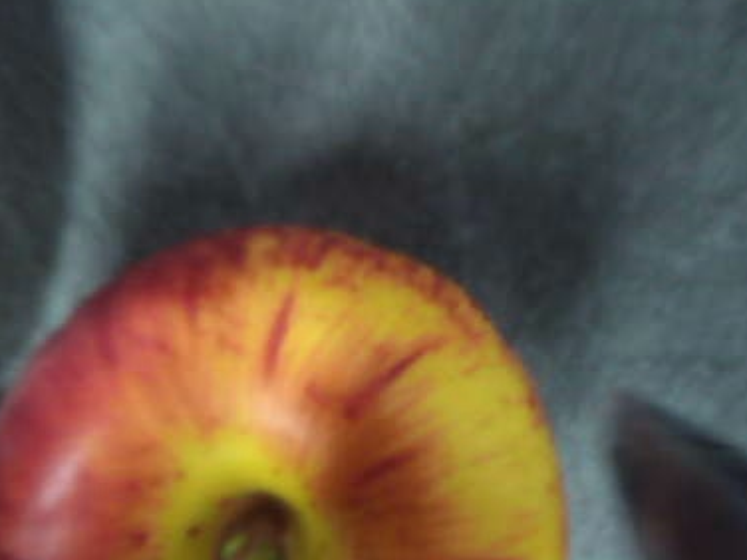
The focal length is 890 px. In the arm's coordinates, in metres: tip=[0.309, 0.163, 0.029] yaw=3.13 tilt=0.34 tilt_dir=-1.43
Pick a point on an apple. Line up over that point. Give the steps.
Apple: pixel (275, 447)
Going straight down, the gripper lands at: (315, 414)
Error right in the image ≈ -0.002 m
Error up in the image ≈ 0.007 m, ignoring height (the point only appears below the landing spot because of the viewpoint)
Image right, in the arm's axes = (cos(yaw), sin(yaw)) = (cos(3.13), sin(3.13)) = (-1.000, 0.012)
Image up, in the arm's axes = (-sin(yaw), cos(yaw)) = (-0.012, -1.000)
Move = error right × image right + error up × image up = -0.002 × (-1.000, 0.012) + 0.007 × (-0.012, -1.000) = (0.002, -0.007) m
Goal = tip + move = (0.309, 0.163) + (0.002, -0.007) = (0.311, 0.156) m
Length of the move = √(0.002² + (-0.007)²) = 0.007 m
Lined up already (within 0.02 m)? 0.007 < 0.02, so yes
